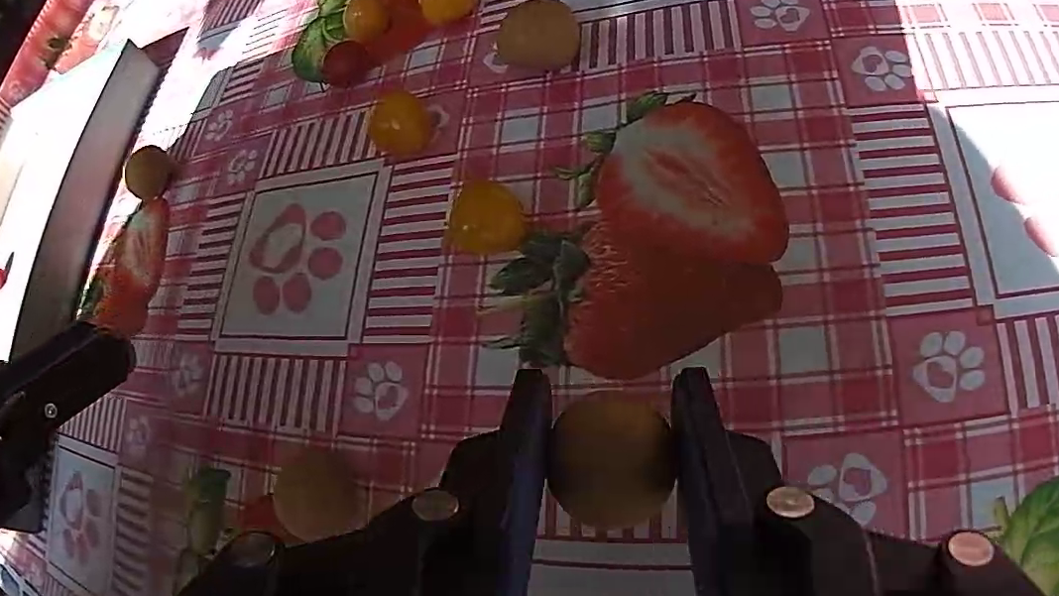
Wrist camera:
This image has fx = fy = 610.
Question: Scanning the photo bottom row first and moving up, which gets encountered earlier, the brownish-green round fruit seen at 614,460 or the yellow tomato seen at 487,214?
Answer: the brownish-green round fruit

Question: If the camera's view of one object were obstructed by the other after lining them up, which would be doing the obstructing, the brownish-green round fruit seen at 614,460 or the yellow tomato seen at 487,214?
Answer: the brownish-green round fruit

